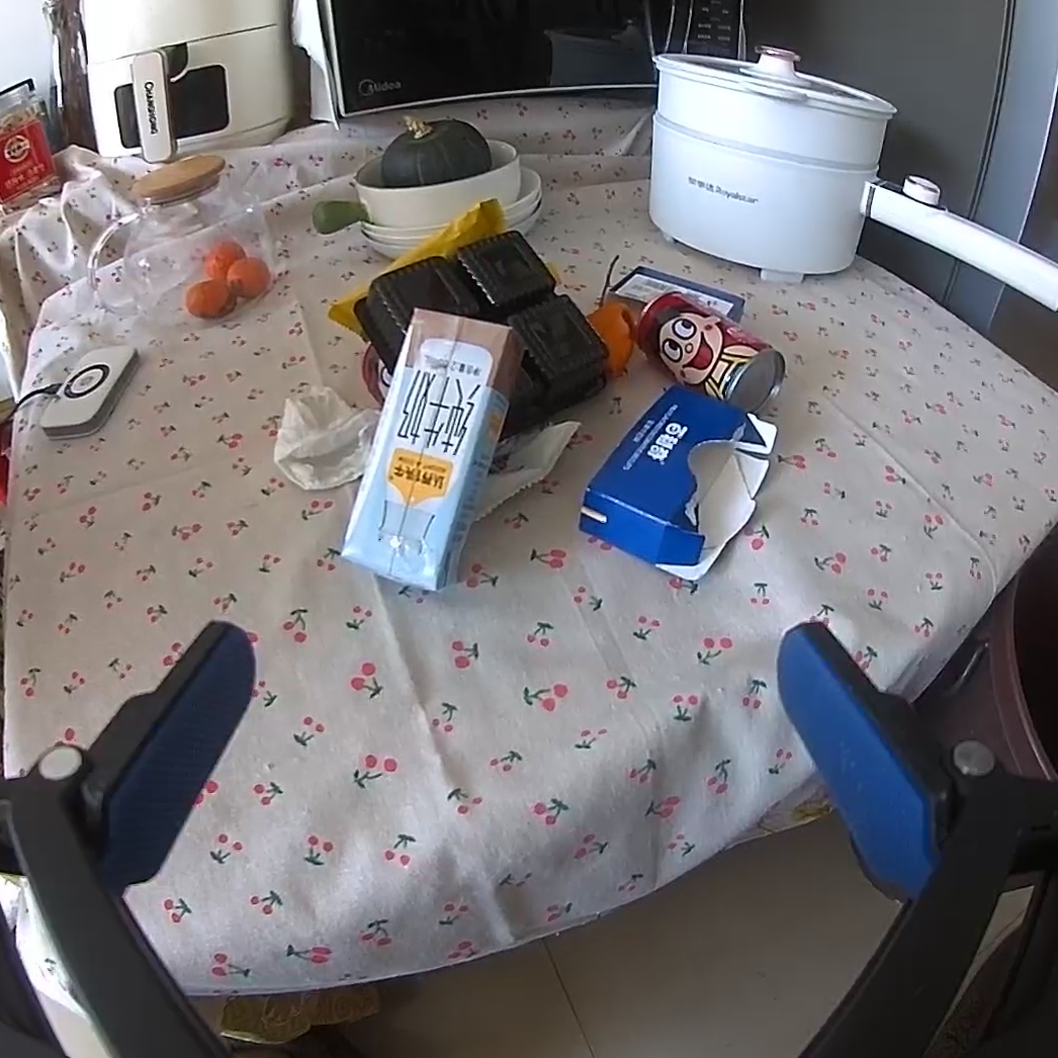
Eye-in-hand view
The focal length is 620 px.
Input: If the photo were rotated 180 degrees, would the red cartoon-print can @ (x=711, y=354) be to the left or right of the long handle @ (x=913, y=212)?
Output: right
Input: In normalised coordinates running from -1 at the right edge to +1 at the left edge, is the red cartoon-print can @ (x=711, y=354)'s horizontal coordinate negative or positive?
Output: negative
